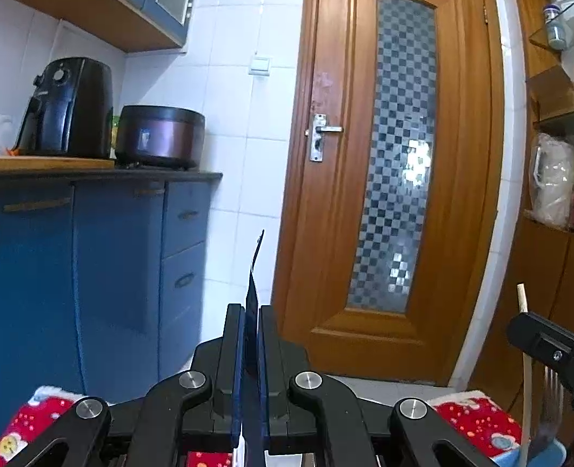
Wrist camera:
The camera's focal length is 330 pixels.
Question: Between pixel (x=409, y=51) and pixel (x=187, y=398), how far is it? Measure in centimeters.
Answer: 139 cm.

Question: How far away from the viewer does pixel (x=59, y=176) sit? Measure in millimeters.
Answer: 474 mm.

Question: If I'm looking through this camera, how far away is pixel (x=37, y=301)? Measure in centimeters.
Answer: 46 cm.

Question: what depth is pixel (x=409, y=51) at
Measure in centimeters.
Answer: 112 cm.

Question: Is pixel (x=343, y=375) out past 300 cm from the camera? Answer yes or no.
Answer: No.

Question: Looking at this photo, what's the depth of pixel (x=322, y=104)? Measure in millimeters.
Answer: 1185 mm.

